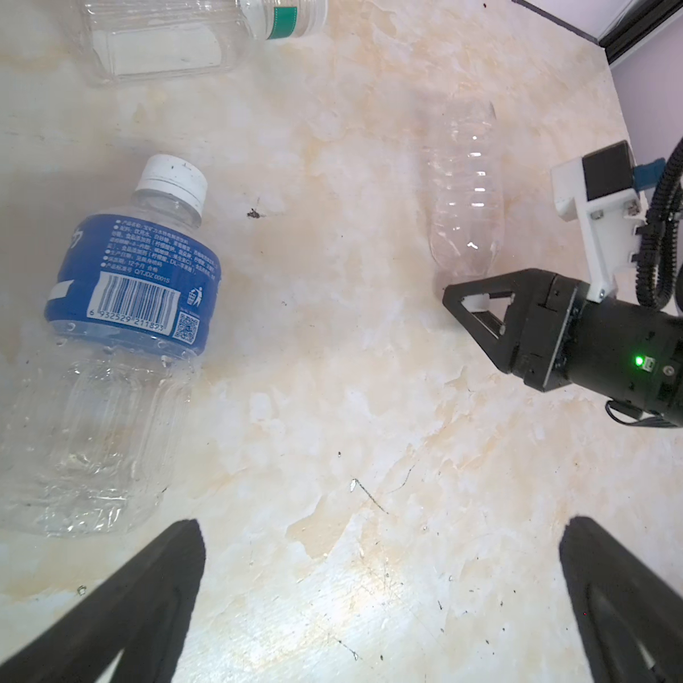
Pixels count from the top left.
Q: If the camera were level and pointing due north, would the white cap at (170, 176) be toward the east or west?
A: west
Q: If the white cap at (170, 176) were nudged toward the picture's centre line, which way would it travel, right or left?
A: right
